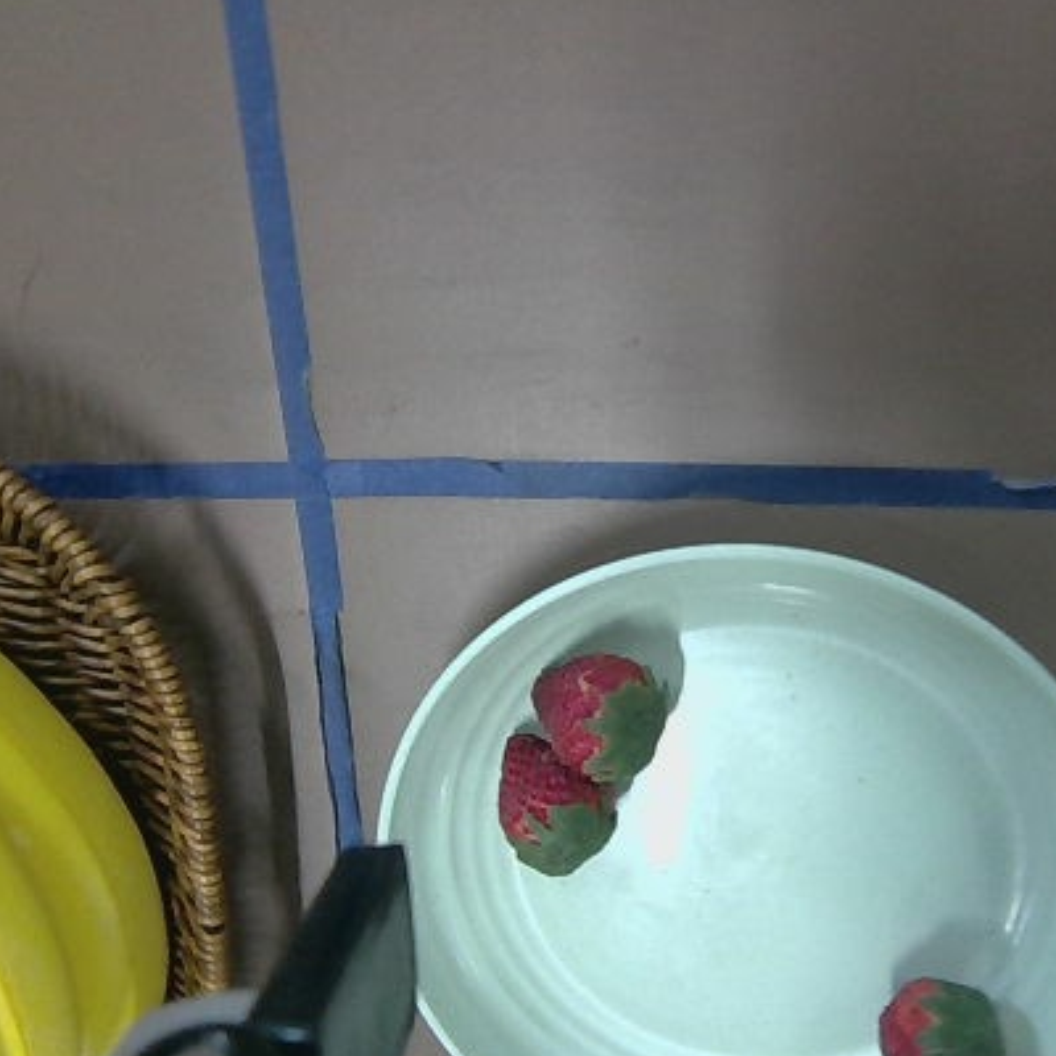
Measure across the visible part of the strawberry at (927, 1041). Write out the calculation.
True span ≈ 3.0 cm
Opposite edges: (886, 1055), (996, 1019)
Span in the image = √((996 - 886)² + (1055 - 1019)²) = 116 px
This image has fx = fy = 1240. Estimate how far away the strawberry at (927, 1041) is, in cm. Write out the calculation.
Distance = focal length × true span / span in the image = 1240 × 3.0 / 116 = 32.1 cm
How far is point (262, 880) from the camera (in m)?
0.370
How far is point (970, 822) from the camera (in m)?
0.325
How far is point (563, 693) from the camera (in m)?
0.303
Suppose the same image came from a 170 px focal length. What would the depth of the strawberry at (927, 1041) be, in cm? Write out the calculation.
Distance = focal length × true span / span in the image = 170 × 3.0 / 116 = 4.4 cm
